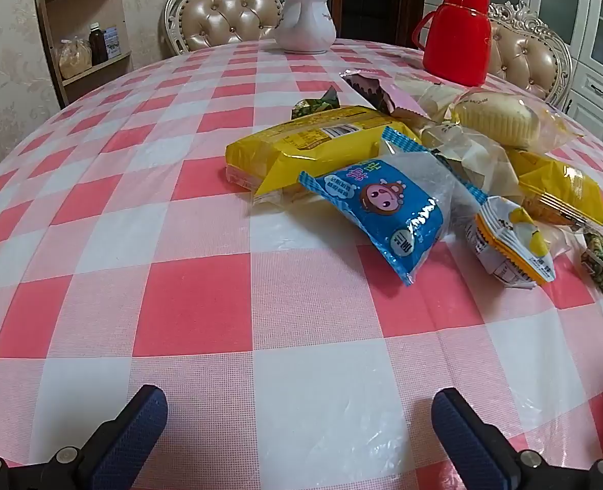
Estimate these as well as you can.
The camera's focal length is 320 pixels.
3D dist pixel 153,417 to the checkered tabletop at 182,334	0.045 m
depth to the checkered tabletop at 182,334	0.127 m
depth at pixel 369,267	0.155 m
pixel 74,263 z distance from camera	0.159 m
